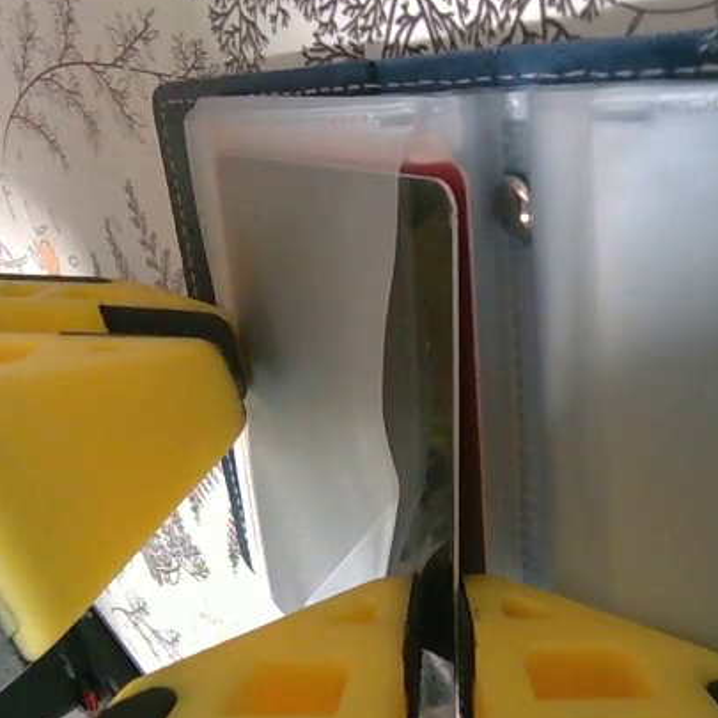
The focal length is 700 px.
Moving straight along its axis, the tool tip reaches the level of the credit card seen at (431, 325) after 14 millimeters.
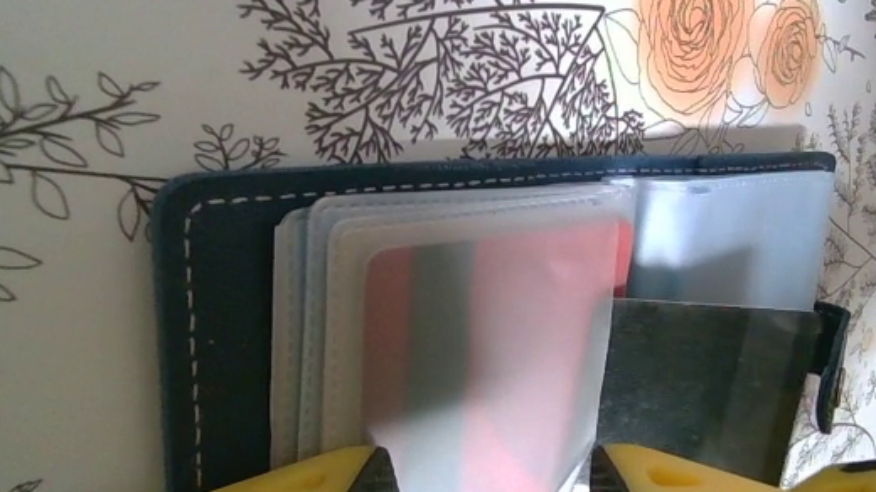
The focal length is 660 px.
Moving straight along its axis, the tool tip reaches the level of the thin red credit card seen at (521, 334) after 21 millimeters.
